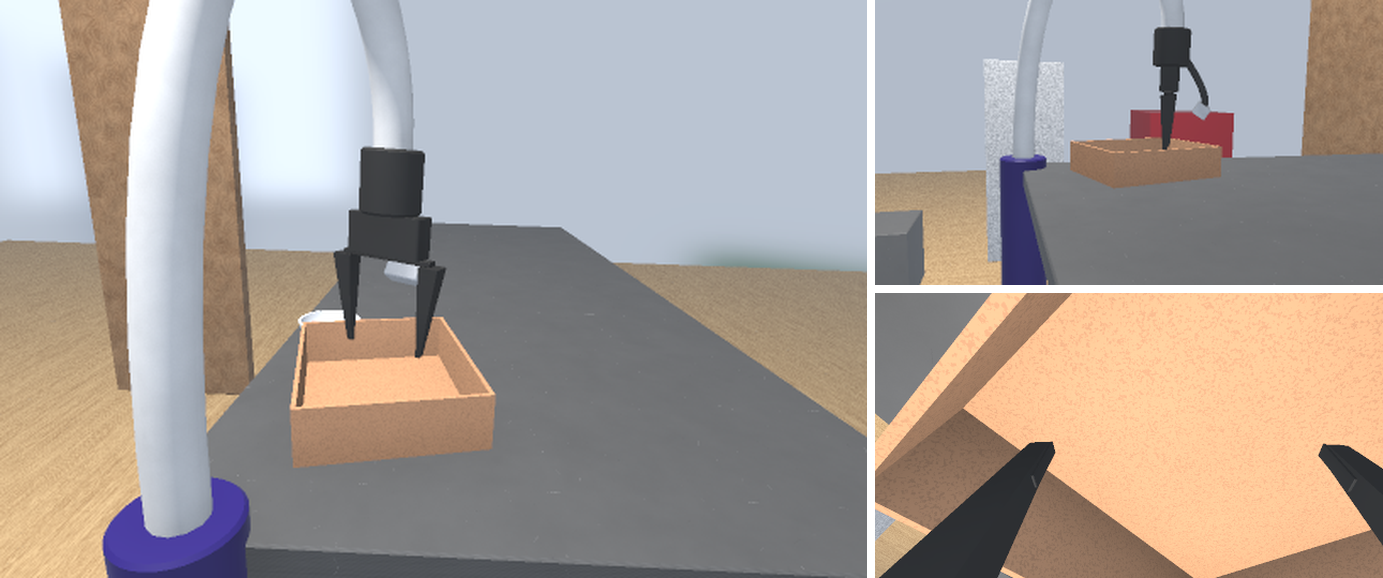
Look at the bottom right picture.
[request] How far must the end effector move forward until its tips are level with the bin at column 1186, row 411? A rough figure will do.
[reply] The forward offset of the bin at column 1186, row 411 from the gripper's fingertips along the gripper's pointing direction is 4 cm.
